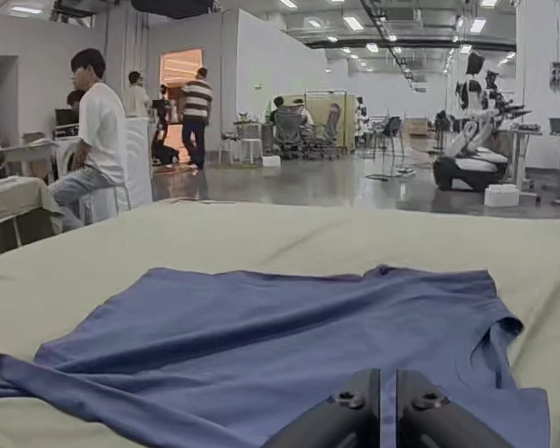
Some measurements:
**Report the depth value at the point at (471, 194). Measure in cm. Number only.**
379.7

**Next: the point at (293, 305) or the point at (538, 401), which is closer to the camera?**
point at (538, 401)

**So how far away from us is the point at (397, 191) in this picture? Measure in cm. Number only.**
409.6

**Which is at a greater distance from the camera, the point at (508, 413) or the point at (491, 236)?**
point at (491, 236)

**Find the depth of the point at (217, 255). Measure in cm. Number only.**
86.6

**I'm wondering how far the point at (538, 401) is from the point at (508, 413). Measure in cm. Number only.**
3.5

